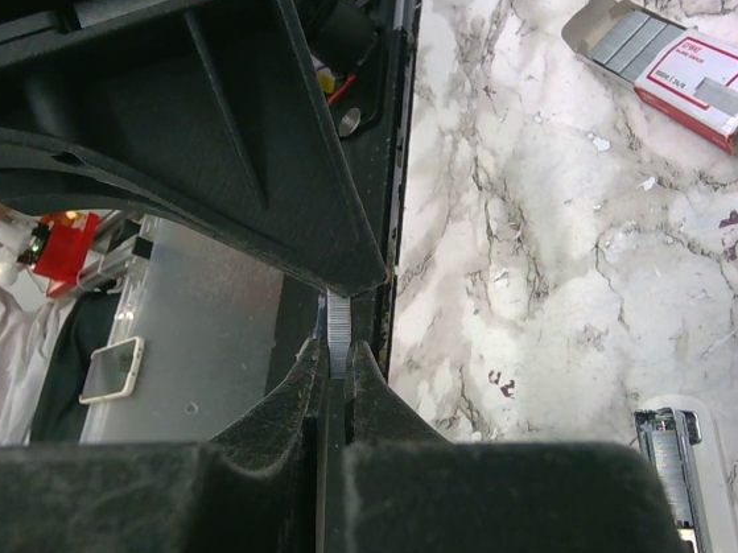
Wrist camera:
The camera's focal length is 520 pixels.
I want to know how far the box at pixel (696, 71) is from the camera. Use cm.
25.5 centimetres
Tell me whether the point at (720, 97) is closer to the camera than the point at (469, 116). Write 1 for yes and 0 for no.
1
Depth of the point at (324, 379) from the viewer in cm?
11.0 centimetres
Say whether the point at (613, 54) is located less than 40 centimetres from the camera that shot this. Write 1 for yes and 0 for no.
1
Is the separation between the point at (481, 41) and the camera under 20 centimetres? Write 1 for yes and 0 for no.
0
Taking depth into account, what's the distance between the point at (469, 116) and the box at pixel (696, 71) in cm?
16.1 centimetres
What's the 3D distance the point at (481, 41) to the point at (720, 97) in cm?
21.0 centimetres
